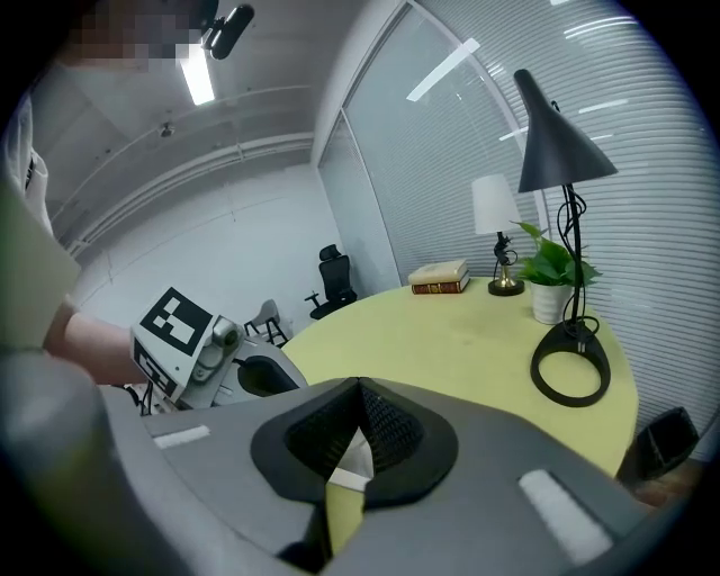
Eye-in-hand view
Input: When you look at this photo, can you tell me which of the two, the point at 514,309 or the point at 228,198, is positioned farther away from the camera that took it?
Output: the point at 228,198
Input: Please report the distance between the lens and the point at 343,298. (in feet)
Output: 7.5 ft
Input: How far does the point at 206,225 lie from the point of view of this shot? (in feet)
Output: 6.1 ft
